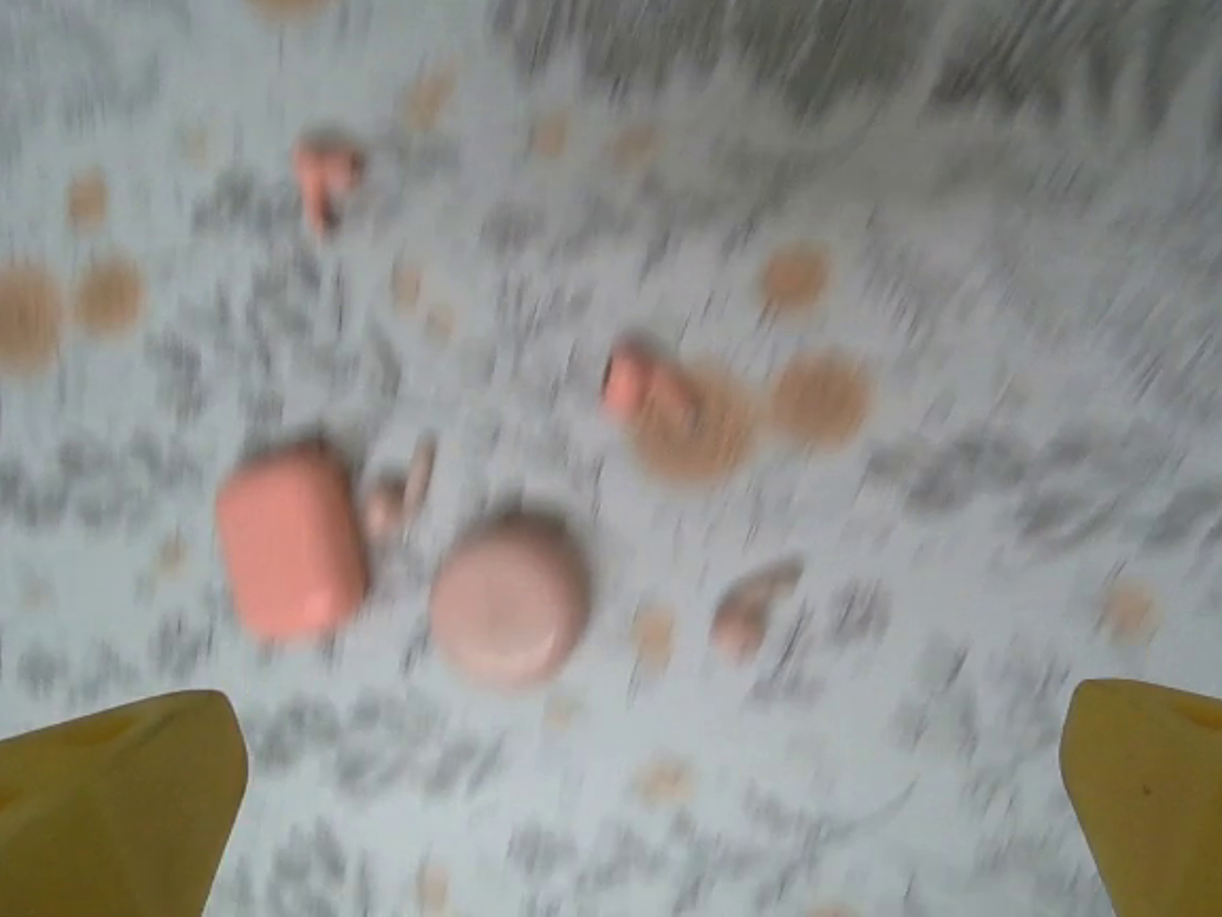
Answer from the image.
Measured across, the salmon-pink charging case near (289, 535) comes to 5 centimetres.
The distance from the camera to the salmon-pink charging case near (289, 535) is 26 centimetres.
